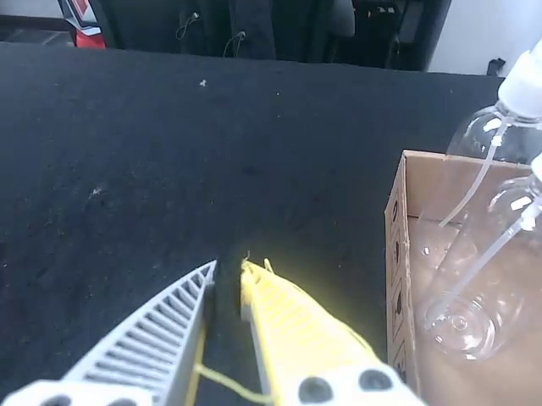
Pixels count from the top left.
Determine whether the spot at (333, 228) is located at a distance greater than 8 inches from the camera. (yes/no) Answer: yes
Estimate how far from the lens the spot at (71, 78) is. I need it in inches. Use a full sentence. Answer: The estimated depth of the spot at (71, 78) from the camera is 18.3 inches.
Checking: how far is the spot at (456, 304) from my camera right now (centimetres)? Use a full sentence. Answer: The camera is separated from the spot at (456, 304) by 24.0 centimetres.
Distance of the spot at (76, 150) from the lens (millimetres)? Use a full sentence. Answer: Measured from the camera, the spot at (76, 150) is 362 millimetres away.
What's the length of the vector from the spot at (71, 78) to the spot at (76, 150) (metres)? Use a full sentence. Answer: The direct distance between the spot at (71, 78) and the spot at (76, 150) works out to 0.157 metres.
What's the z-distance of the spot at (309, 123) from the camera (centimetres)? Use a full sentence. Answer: The spot at (309, 123) has a depth from the camera of 38.2 centimetres.
